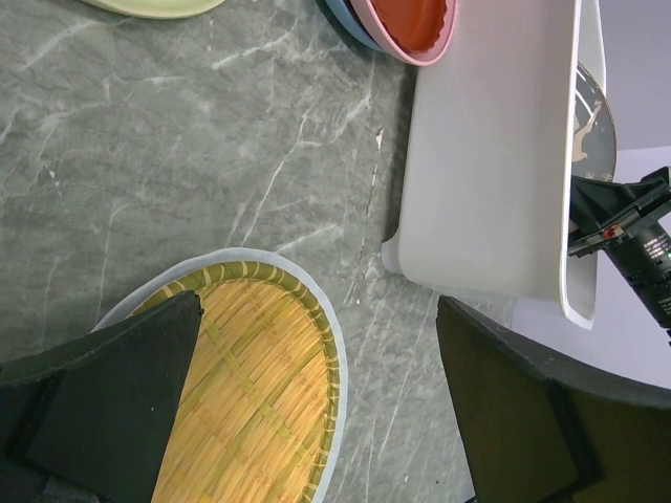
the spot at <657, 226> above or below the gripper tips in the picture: Above.
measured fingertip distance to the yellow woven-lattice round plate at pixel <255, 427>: 12.3cm.
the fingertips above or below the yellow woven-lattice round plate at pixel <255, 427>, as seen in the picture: Above.
